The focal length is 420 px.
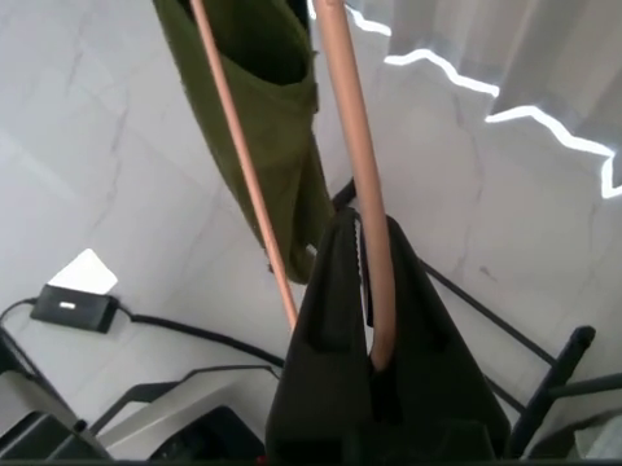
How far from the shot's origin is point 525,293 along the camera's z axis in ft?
3.565

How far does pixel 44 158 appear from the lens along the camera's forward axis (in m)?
1.433

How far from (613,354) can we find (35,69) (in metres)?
2.124

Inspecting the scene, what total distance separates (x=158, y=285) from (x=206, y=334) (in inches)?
8.32

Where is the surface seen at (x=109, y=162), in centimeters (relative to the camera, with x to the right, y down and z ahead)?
(-66.6, -23.4, 140.3)

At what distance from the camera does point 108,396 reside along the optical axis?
1.078 m

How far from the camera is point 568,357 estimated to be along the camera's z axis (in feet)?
3.230

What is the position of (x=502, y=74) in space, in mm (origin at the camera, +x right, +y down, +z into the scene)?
(609, -505, 1306)

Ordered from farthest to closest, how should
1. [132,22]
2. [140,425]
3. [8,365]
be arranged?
1. [132,22]
2. [140,425]
3. [8,365]

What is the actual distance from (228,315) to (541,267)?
0.857m

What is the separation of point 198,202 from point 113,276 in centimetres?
32.5

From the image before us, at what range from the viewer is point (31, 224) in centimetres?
132.2

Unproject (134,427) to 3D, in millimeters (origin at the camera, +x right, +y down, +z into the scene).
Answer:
(-337, 373, 805)

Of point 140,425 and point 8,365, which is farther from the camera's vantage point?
point 140,425

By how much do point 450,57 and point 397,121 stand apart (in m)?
0.309

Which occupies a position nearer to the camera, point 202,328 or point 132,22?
point 202,328

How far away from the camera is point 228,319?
113.6cm

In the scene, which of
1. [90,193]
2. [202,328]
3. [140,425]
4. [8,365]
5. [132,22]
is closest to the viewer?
[8,365]

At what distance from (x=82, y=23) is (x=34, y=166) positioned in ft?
2.285

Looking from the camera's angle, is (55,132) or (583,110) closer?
(583,110)

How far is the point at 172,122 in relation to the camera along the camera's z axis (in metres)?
1.452

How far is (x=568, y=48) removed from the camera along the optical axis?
110.5 cm

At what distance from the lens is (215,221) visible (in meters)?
1.269
